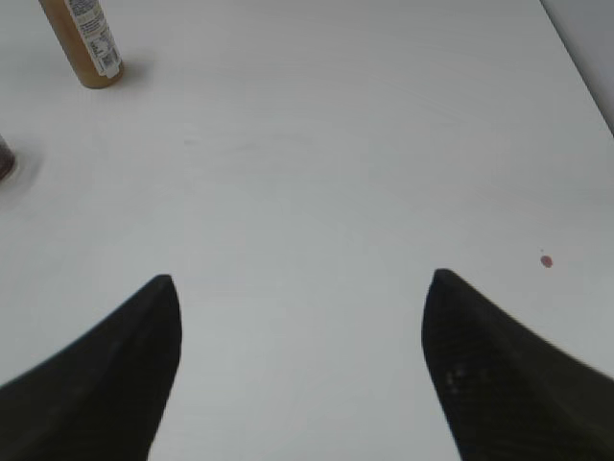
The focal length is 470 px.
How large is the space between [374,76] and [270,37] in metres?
0.139

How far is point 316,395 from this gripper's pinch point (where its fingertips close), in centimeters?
21.6

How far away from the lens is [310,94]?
1.621 feet

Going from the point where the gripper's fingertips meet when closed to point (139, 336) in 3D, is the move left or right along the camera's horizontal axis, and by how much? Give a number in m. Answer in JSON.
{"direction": "left", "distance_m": 0.032}

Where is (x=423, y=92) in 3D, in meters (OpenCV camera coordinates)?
(0.119, -0.125, 0.490)

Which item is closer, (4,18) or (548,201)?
(548,201)

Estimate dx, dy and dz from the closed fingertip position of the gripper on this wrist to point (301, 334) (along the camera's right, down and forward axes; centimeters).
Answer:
(-0.4, 6.2, 21.8)

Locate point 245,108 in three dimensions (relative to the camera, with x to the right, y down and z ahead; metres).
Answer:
(-0.066, -0.108, 0.484)

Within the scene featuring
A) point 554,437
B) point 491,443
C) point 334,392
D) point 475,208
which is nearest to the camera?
point 554,437

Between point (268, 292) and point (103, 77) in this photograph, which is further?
point (103, 77)

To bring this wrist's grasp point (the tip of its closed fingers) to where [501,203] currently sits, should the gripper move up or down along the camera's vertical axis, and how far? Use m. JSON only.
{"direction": "up", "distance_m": 0.034}

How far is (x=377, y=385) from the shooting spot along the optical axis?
317mm

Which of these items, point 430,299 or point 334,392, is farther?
point 334,392

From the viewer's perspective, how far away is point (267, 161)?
0.439 m

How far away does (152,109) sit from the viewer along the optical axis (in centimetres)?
48.7

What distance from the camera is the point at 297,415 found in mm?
308

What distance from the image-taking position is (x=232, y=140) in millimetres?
457

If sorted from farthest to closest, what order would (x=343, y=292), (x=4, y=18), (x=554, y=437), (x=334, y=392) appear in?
1. (x=4, y=18)
2. (x=343, y=292)
3. (x=334, y=392)
4. (x=554, y=437)

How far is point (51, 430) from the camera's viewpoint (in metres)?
0.060

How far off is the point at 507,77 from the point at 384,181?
199 mm

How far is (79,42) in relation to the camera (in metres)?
0.466

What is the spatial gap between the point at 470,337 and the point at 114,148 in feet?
1.412

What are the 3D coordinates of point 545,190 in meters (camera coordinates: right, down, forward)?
(0.204, -0.019, 0.409)

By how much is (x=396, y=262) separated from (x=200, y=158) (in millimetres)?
207

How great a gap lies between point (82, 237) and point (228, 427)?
0.202 metres

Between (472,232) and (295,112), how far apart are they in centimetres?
21.0

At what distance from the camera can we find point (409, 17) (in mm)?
571
